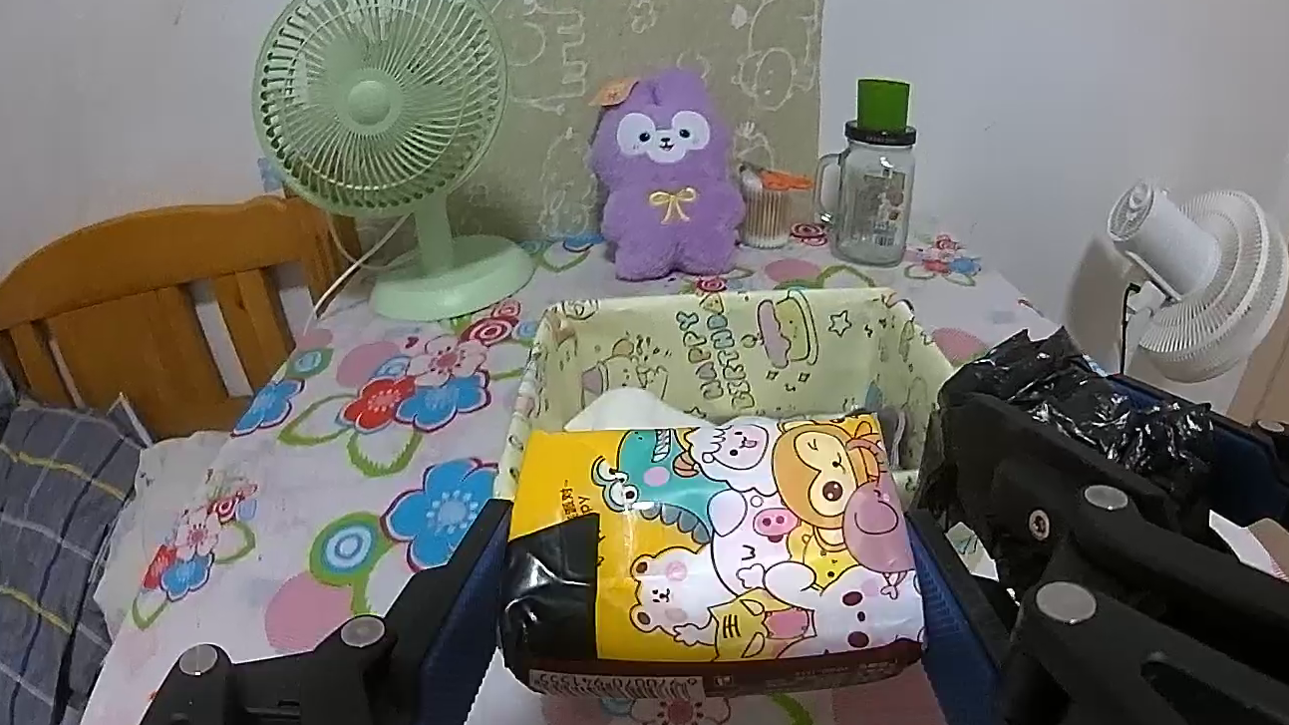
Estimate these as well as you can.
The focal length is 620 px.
Of the yellow cartoon-printed tissue pack @ 739,555 and the purple plush toy @ 661,150, the smaller one in real life is the yellow cartoon-printed tissue pack.
Which way the green lid @ 883,101 moves to reach the purple plush toy @ 661,150, left or right in the image: left.
Toward the yellow cartoon-printed tissue pack @ 739,555, the green lid @ 883,101 must move in the image in this vertical direction: down.
